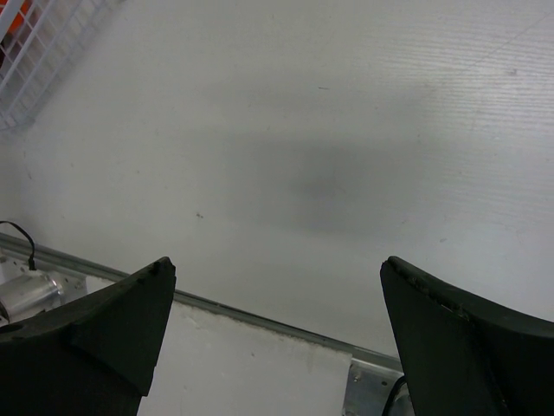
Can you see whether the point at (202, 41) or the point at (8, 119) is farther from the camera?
point at (8, 119)
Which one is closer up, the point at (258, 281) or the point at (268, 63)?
point at (268, 63)
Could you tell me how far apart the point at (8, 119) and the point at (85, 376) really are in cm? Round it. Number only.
54
